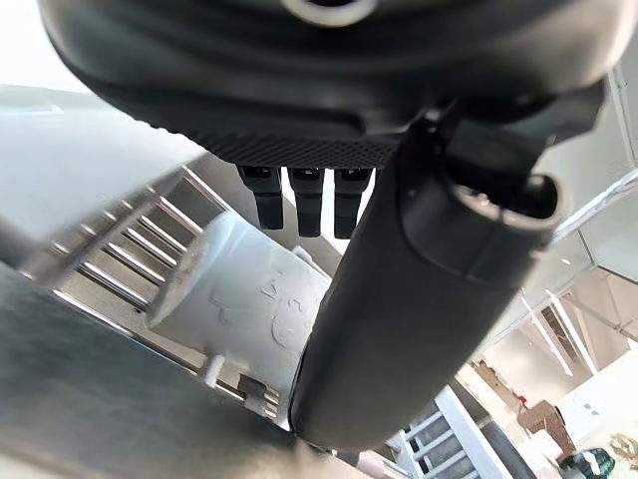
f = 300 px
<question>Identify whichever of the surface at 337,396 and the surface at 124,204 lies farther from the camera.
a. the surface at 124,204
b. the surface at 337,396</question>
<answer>a. the surface at 124,204</answer>
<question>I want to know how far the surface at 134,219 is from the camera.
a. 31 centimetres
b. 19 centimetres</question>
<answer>b. 19 centimetres</answer>
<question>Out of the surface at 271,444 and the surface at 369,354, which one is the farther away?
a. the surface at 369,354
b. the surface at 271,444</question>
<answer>b. the surface at 271,444</answer>
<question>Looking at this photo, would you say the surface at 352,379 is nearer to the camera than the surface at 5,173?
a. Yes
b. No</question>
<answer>a. Yes</answer>
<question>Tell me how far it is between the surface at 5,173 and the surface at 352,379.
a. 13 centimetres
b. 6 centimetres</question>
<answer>a. 13 centimetres</answer>
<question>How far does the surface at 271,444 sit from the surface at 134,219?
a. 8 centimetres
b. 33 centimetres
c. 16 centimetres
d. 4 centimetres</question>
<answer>c. 16 centimetres</answer>
